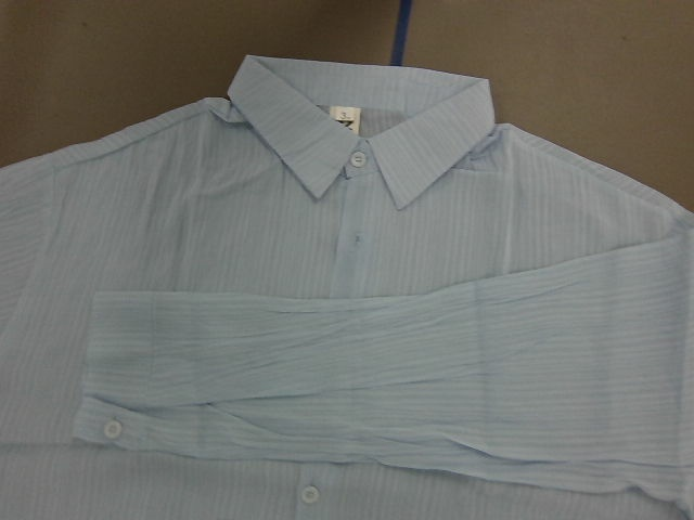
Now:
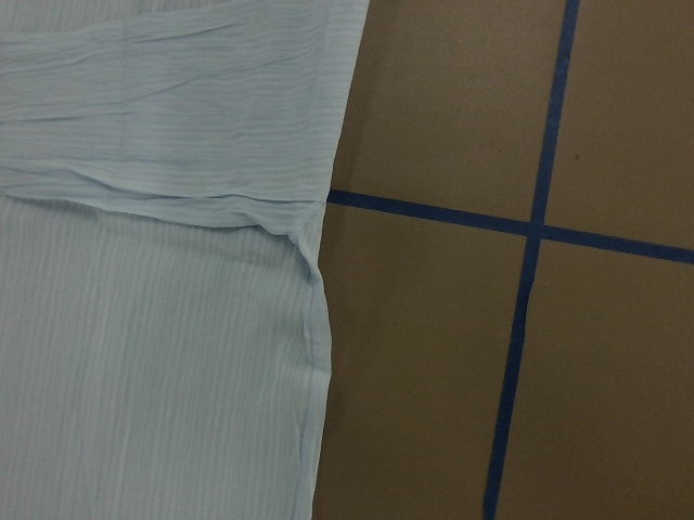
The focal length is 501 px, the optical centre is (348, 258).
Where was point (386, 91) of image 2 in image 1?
out of view
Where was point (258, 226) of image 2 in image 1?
[636, 489]
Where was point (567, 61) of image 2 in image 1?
out of view
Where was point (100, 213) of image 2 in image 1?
[475, 480]
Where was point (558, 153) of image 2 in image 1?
out of view
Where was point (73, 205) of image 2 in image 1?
[447, 472]
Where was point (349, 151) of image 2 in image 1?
out of view
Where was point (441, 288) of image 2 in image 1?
out of view
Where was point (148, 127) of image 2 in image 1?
[511, 388]
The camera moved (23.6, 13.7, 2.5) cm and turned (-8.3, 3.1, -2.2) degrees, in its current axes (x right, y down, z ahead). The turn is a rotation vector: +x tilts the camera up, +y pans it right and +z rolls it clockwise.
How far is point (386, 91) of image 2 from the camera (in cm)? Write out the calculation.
In image 1: out of view, so can't triangulate
Depth by eye: about 35.8 cm
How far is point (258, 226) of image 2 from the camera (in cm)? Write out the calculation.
In image 1: (636, 489)
Lens distortion: small
Without the rotation = (636, 489) rotated by (8.3, -3.1, 2.2) degrees = (580, 410)
Shift in x = 580 - 258 = 322 px
Pixels from centre = 580 - 348 = 232 px
Depth = (focal length * move right - pixels from centre * move ahead) / shift = (501 * 23.6 - 232 * 2.5) / 322 = (11823.6 - 580) / 322 = 11243.6 / 322 = 34.9 cm
